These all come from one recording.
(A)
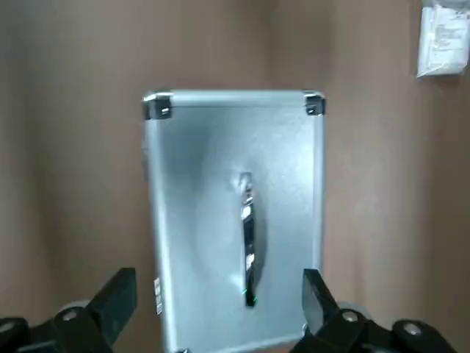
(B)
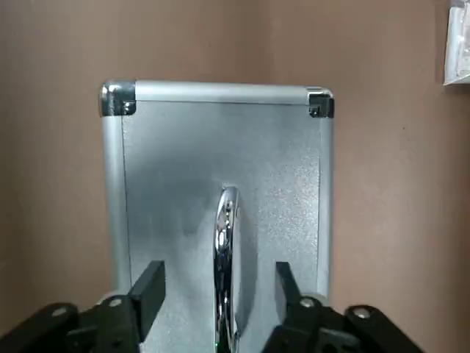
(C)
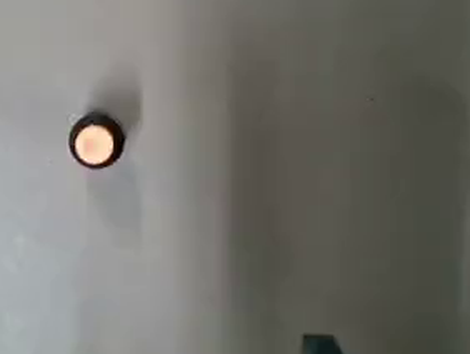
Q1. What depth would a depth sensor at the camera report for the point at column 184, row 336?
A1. 24.1 in

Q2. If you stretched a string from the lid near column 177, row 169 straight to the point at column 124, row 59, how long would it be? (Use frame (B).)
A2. 7.9 in

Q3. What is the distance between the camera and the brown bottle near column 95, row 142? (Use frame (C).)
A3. 19.1 in

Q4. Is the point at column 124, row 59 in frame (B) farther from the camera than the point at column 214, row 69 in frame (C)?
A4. nope

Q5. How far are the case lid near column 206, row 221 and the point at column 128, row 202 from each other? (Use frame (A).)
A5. 7.0 in

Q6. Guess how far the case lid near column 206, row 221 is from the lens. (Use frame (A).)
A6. 9.5 in

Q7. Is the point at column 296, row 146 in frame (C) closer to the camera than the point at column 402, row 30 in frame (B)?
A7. nope

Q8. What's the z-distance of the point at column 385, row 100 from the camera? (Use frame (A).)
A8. 17.5 in

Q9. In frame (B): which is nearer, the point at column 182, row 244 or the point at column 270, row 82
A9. the point at column 182, row 244

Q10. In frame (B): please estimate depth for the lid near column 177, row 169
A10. 7.3 in

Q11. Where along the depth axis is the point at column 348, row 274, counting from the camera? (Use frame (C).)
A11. 24.9 in

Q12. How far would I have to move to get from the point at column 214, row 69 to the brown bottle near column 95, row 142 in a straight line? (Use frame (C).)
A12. 6.1 in

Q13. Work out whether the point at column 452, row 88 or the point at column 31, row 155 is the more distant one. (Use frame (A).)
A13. the point at column 452, row 88

